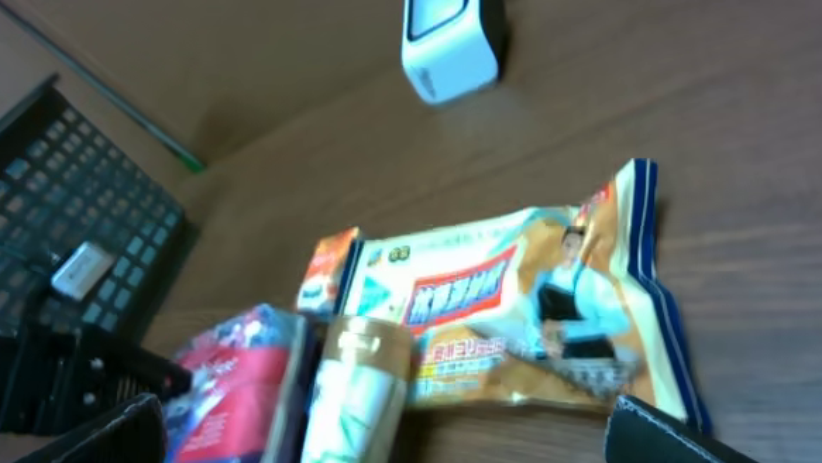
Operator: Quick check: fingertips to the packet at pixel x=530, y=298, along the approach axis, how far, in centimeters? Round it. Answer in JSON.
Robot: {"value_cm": 11}
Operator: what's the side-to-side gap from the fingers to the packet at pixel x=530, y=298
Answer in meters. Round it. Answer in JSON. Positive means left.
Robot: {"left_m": -0.07}
